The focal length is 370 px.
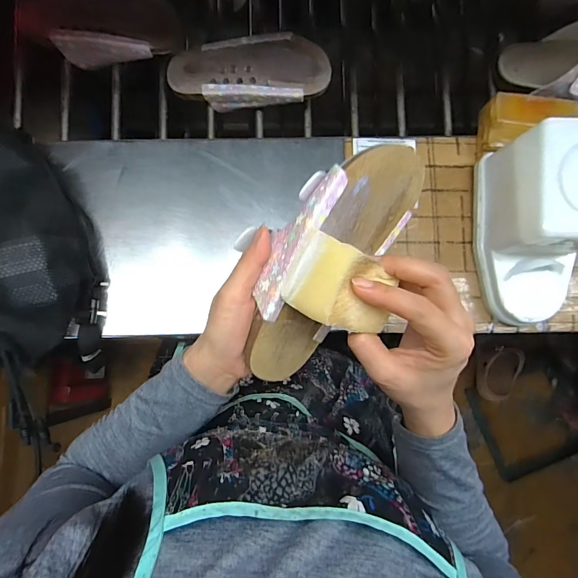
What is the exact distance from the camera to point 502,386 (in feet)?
3.839

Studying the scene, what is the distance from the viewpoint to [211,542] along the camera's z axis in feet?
0.620

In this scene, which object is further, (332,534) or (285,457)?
(285,457)

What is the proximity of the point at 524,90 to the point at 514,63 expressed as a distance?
1.76 inches

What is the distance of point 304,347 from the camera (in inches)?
12.12

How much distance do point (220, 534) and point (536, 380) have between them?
1356 millimetres

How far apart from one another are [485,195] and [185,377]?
38.0cm

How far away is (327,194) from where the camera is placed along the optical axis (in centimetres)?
26.1

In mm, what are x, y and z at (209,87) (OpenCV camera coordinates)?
(-103, -252, 493)

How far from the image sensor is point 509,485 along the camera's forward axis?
1206 mm

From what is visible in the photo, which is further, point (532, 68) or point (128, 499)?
point (532, 68)

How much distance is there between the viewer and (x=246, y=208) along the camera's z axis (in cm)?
45.4

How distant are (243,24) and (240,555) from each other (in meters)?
0.976

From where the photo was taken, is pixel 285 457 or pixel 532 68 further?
pixel 532 68

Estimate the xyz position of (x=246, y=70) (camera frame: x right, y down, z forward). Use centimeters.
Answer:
(-5.6, -27.2, 49.7)

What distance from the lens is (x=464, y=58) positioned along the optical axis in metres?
0.868

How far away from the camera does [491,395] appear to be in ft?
3.878

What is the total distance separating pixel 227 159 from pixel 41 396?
617 millimetres

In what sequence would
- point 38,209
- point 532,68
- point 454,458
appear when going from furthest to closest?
point 532,68
point 38,209
point 454,458

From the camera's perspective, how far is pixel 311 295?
0.245m

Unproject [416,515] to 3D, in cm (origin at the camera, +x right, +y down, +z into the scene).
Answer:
(8.3, 14.8, 23.7)

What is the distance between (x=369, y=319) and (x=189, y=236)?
0.867ft

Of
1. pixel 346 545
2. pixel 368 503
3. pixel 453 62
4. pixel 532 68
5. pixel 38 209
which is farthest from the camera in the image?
pixel 453 62
